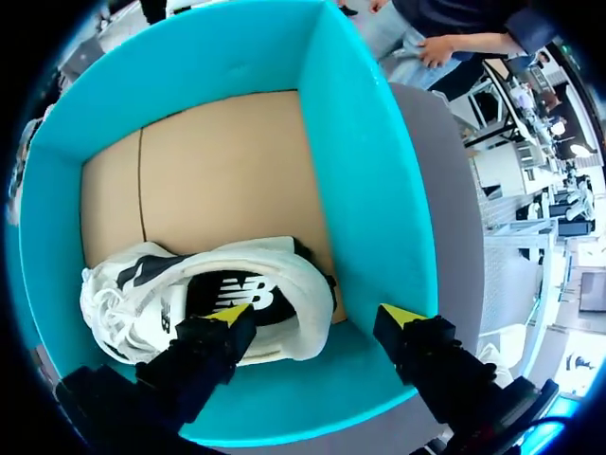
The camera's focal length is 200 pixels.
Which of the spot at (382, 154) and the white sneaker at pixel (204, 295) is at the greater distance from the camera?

the white sneaker at pixel (204, 295)

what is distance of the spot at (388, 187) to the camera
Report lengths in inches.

around 3.9 inches

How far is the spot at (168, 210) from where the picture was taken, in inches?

around 6.7 inches

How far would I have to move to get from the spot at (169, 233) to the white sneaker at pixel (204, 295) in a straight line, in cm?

around 8.9 centimeters

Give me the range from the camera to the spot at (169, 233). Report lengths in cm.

around 17.0 centimeters

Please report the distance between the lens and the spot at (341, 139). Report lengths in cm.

around 13.4 centimeters

